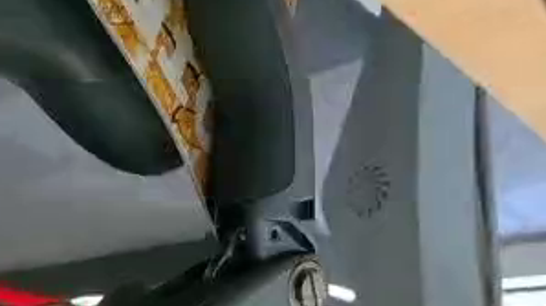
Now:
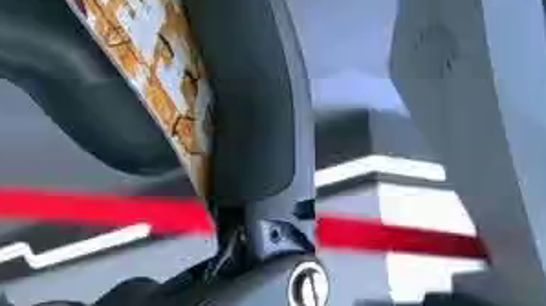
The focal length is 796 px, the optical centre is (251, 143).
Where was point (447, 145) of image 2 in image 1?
[366, 280]
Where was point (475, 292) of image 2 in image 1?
out of view
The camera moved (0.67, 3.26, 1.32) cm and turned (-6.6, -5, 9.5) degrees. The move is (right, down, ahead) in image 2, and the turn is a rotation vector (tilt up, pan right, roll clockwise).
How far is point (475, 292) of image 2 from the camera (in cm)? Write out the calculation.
In image 1: out of view, so can't triangulate
Depth ≈ 117.5 cm
